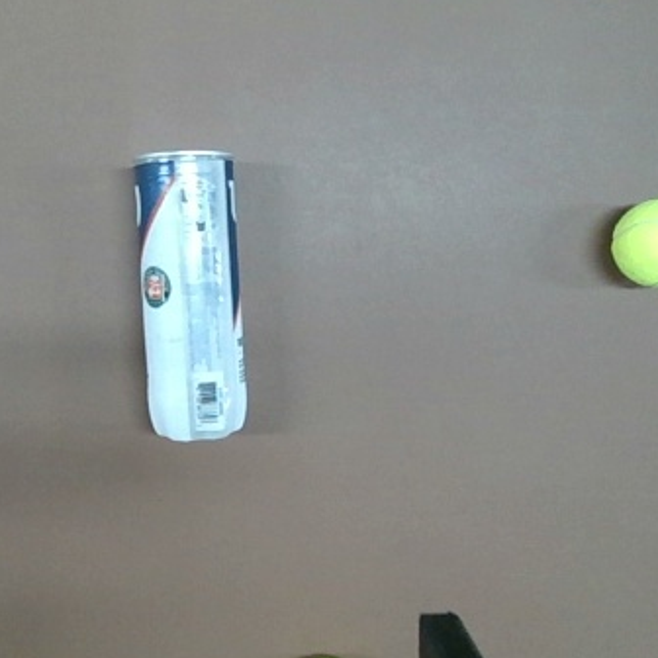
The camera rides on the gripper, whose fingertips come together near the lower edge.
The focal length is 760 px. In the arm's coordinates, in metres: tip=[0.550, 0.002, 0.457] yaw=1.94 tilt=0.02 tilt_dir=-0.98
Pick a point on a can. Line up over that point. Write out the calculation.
Can: at (185, 187)
Going straight down, the gripper lands at: (238, 366)
Error right in the image: about -0.035 m
Error up in the image: about 0.131 m
Image right, in the arm's axes = (cos(yaw), sin(yaw)) = (cos(1.94), sin(1.94)) = (-0.361, 0.933)
Image up, in the arm's axes = (-sin(yaw), cos(yaw)) = (-0.933, -0.361)
Move = error right * image right + error up * image up = -0.035 * (-0.361, 0.933) + 0.131 * (-0.933, -0.361) = (-0.110, -0.080) m
Goal = tip + move = (0.550, 0.002) + (-0.110, -0.080) = (0.440, -0.078) m
Distance to move = sqrt((-0.110)^2 + (-0.080)^2) = 0.136 m
Already lined up (within 0.02 m)? 0.136 >= 0.02, so no
